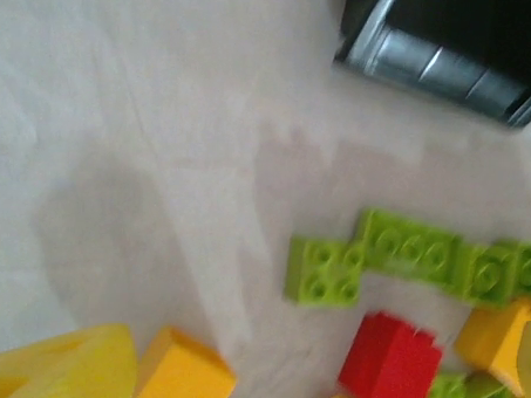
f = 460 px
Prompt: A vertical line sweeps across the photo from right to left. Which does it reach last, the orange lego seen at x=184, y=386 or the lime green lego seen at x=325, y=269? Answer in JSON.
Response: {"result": "the orange lego"}

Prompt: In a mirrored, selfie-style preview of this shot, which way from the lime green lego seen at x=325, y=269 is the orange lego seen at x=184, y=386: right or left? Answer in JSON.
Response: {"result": "right"}

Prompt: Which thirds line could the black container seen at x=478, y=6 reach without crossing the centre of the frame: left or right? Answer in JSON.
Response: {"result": "right"}

